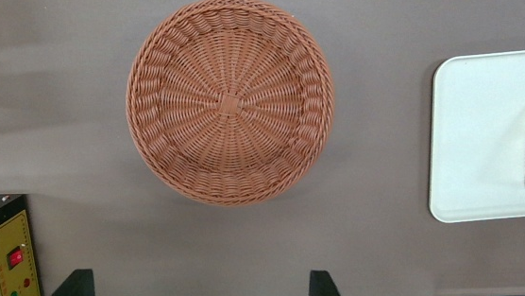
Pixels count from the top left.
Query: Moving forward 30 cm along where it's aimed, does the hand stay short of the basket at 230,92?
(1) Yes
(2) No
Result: 1
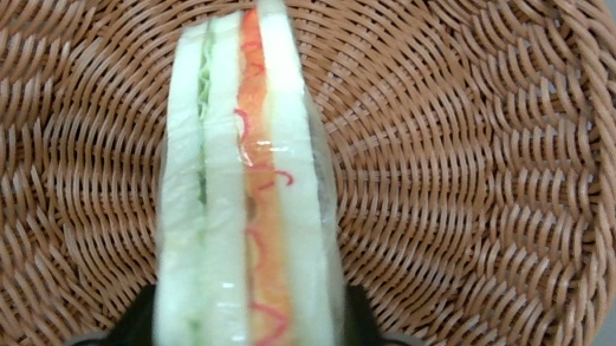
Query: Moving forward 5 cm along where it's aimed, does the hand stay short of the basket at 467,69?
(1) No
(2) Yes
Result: 2
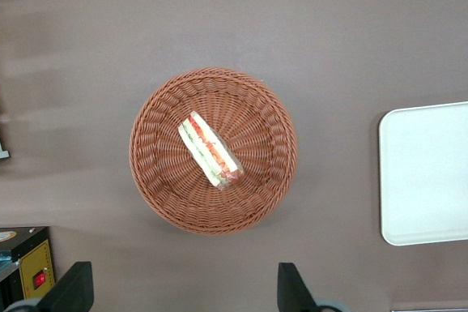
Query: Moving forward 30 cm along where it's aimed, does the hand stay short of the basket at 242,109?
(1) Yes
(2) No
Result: 1
